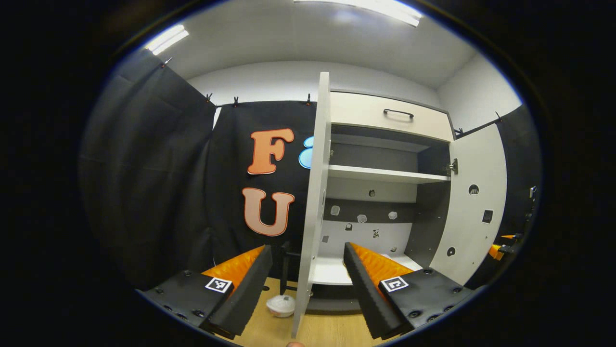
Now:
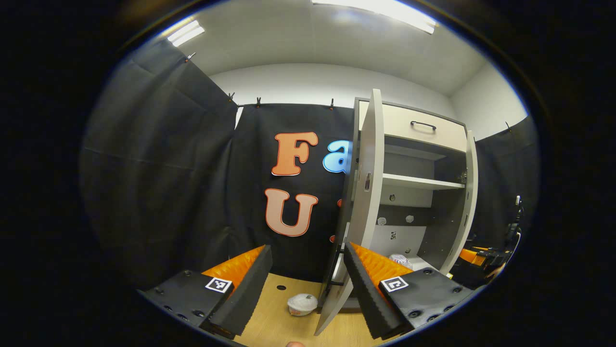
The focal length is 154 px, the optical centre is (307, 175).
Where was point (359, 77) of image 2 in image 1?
[342, 72]
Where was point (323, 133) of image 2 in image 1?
[298, 129]
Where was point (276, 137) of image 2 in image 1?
[252, 135]
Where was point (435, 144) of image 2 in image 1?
[413, 133]
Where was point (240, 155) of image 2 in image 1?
[218, 155]
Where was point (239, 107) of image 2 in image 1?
[217, 107]
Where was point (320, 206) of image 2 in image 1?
[296, 204]
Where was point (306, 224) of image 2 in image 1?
[284, 223]
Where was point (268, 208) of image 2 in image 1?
[246, 208]
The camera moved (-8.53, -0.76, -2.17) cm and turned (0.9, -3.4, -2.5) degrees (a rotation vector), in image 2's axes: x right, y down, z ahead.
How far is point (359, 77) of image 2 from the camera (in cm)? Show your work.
In image 1: (342, 72)
Lens distortion: too large to triangulate
Depth: about 160.6 cm
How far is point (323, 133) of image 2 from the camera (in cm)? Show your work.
In image 1: (298, 129)
Lens distortion: too large to triangulate
Depth: about 92.1 cm
